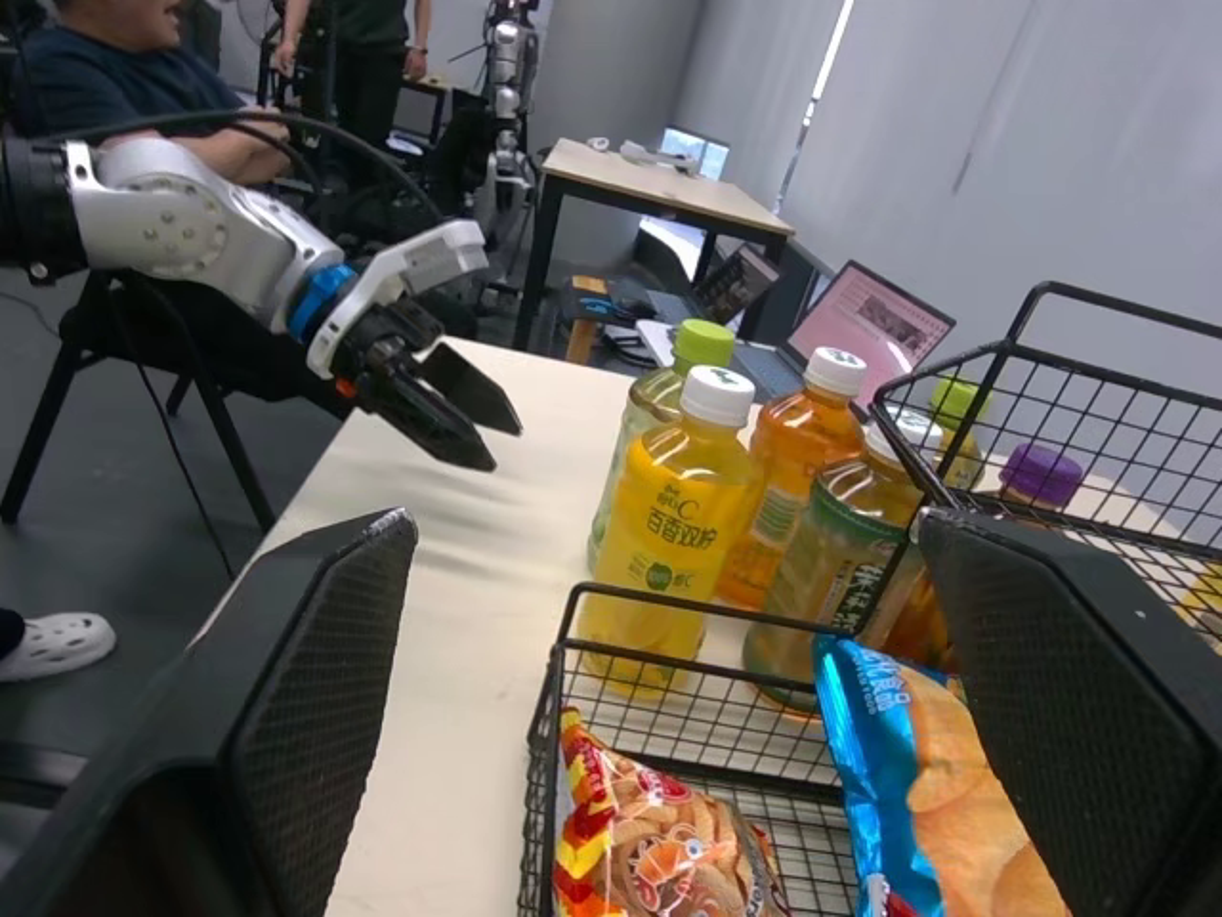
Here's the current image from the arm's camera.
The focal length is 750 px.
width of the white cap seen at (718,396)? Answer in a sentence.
The width of the white cap seen at (718,396) is 3.0 cm.

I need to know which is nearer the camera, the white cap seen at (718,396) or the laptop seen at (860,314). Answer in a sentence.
Of the two, the white cap seen at (718,396) and the laptop seen at (860,314), the one nearest the camera is the white cap.

